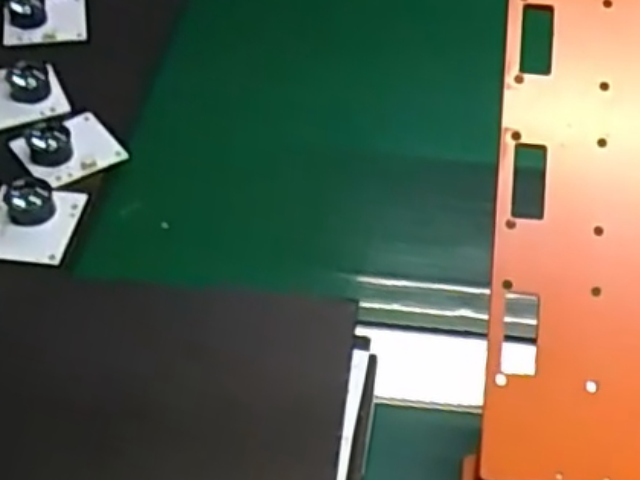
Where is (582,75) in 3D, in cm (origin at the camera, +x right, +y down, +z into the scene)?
(10.5, -6.5, 34.7)

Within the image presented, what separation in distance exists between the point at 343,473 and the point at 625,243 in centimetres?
14.0

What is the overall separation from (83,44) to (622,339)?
0.374 metres

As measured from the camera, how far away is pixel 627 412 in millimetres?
314

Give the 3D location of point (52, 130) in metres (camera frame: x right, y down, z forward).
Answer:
(-0.136, -0.055, 0.480)

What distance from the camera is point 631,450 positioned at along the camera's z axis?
0.309 m

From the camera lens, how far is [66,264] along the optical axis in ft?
1.456

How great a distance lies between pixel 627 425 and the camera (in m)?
0.312

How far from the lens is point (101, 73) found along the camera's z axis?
0.535 m

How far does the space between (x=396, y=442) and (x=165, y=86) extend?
28.0cm

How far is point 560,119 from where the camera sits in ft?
1.127

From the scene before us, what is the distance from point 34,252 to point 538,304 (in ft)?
0.810

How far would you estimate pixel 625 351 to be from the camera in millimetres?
320

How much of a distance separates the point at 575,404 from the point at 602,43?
5.70 inches

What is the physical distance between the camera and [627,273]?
32.6 centimetres

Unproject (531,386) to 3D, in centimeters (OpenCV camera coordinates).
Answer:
(7.9, 5.5, 32.0)

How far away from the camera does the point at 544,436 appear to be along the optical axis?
0.313 m

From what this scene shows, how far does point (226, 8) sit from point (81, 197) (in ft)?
0.715
